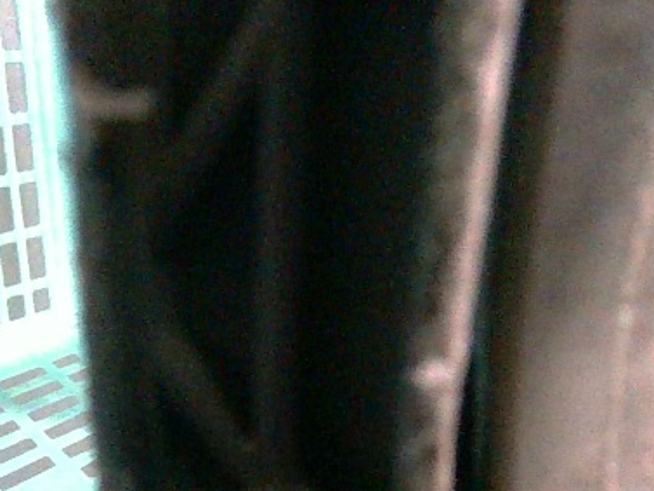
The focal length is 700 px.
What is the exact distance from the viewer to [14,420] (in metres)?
0.283

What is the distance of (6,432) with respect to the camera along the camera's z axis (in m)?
0.275

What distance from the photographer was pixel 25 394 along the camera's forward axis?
0.299 meters

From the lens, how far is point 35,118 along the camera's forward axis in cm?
30.1

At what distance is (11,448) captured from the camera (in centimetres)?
26.7
